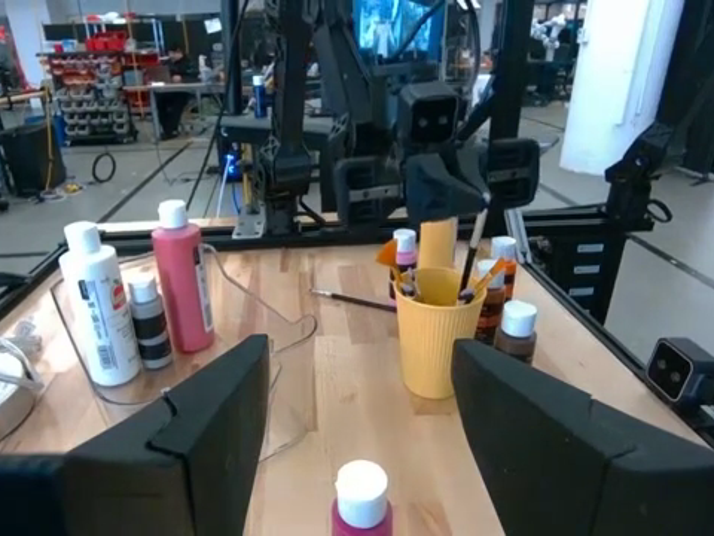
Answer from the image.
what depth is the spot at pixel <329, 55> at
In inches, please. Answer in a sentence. From the lens, the spot at pixel <329, 55> is about 21.5 in away.
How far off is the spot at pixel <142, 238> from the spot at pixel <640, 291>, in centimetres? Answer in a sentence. The straight-line distance between the spot at pixel <640, 291> and the spot at pixel <142, 238> is 235.9 cm.
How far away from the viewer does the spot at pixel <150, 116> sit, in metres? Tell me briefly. The spot at pixel <150, 116> sits 4.833 m from the camera.
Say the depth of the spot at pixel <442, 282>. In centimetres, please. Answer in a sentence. The spot at pixel <442, 282> is at a depth of 47.4 cm.
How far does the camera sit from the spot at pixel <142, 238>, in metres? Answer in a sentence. From the viewpoint of this photo, the spot at pixel <142, 238> is 0.820 m away.
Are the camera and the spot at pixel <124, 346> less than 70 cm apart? Yes
